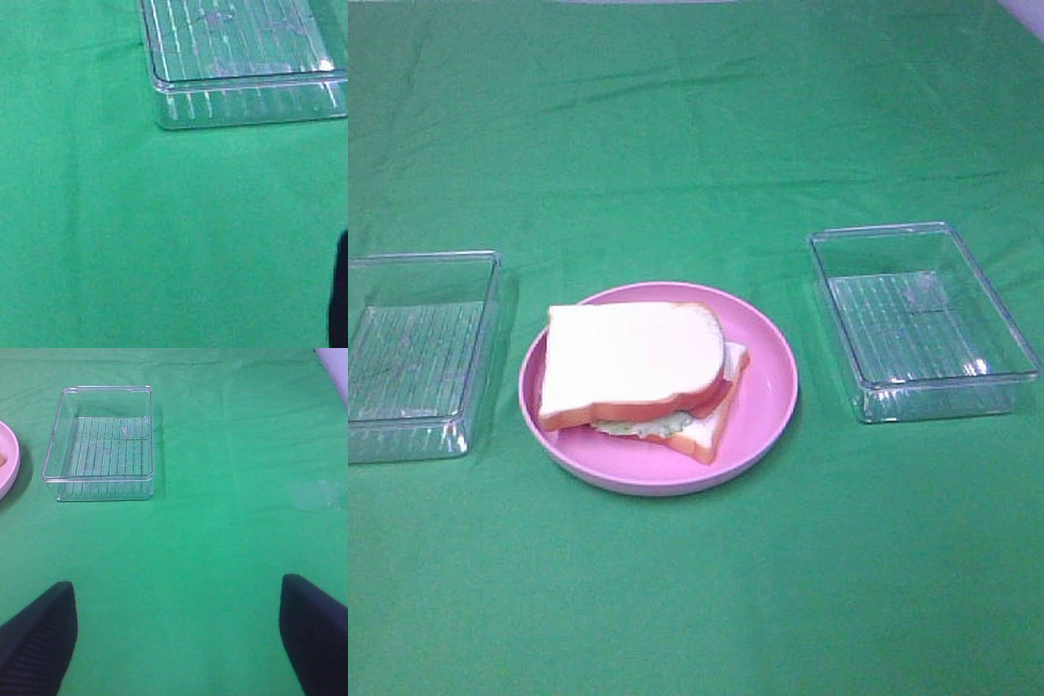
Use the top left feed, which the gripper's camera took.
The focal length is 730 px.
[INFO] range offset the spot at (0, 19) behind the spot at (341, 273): 14.4in.
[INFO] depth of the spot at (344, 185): 17.1in.
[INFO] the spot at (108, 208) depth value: 16.3in.
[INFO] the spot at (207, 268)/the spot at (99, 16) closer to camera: The spot at (207, 268).
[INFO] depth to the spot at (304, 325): 15.3in.
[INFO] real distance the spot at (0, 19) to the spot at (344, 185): 9.8in.
